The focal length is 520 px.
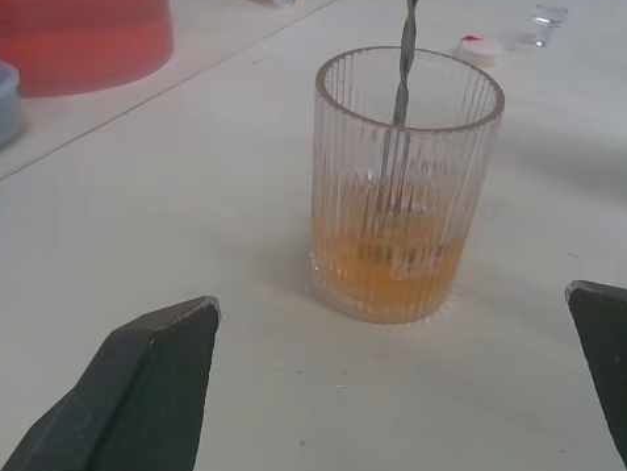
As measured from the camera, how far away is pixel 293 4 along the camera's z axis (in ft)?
1.68

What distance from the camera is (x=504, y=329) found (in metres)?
0.21

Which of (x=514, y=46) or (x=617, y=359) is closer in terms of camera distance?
(x=617, y=359)

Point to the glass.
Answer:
(408, 188)

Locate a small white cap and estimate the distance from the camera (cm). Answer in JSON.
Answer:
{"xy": [477, 49], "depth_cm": 42.5}

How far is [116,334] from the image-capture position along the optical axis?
0.254 ft

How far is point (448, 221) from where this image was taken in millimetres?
184

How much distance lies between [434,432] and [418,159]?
3.66 inches

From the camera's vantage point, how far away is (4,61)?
0.34 meters

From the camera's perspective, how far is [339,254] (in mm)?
195

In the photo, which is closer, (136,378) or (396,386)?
(136,378)

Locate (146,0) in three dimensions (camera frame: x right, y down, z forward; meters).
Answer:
(-0.115, -0.161, 0.371)

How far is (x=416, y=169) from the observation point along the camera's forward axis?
0.545ft

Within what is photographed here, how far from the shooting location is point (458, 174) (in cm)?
17.1

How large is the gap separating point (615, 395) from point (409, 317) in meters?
0.13

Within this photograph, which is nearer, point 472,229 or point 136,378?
point 136,378

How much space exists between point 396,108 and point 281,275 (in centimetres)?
8.8

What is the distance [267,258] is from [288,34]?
28.0 centimetres

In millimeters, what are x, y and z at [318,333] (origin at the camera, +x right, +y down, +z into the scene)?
(2, 40, 210)
